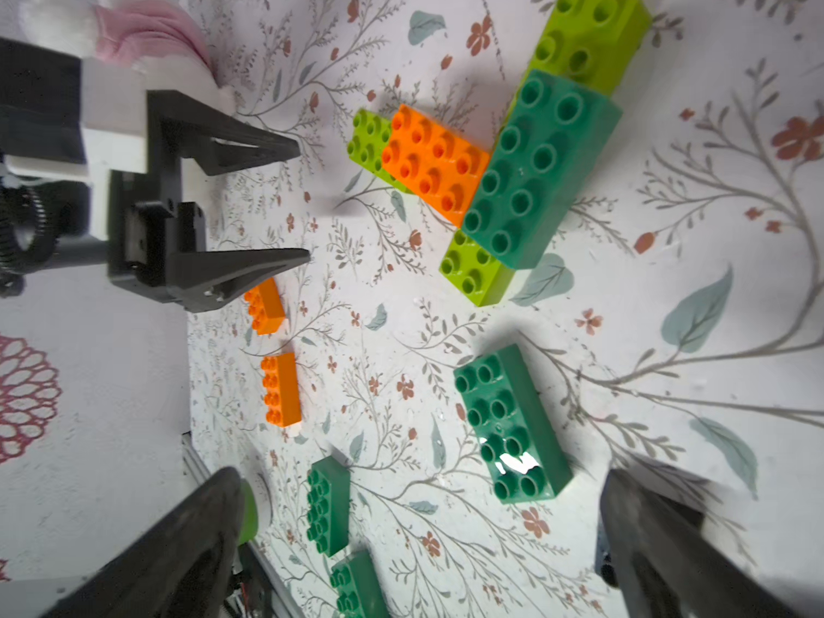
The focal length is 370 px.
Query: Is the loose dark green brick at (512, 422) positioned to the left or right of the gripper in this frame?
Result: right
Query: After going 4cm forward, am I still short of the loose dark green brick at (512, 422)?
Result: Yep.
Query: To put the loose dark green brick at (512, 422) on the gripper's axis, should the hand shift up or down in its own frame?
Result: Down.
